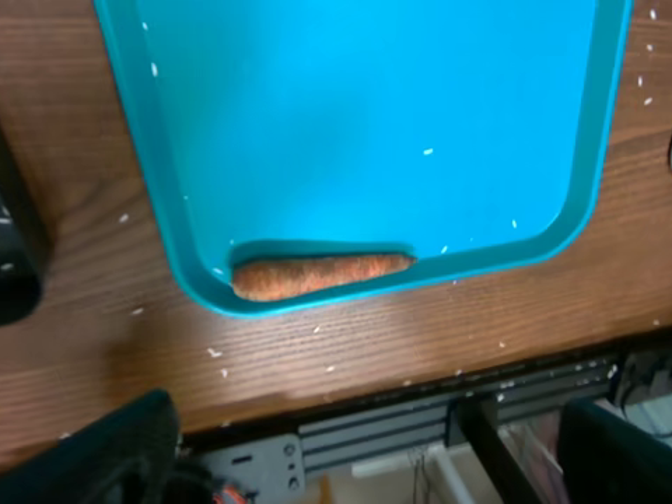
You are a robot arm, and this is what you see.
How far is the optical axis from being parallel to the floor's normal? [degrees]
around 28 degrees
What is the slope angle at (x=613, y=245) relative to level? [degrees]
around 0 degrees
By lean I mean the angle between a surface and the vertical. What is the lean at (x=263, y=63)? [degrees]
around 89 degrees
